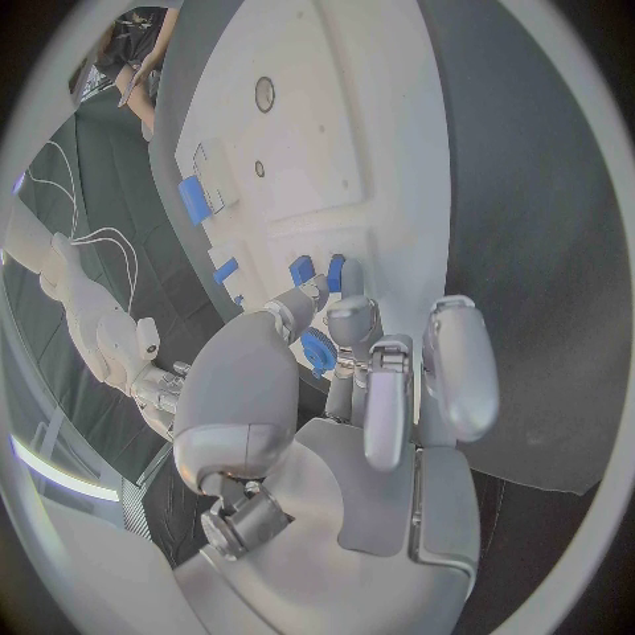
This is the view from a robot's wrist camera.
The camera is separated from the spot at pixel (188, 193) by 19.7 centimetres.
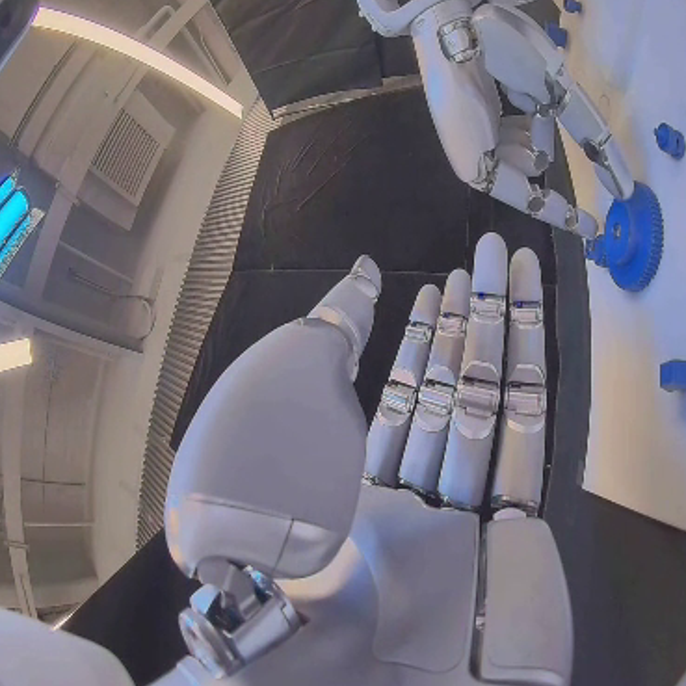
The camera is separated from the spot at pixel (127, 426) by 129.9 centimetres.
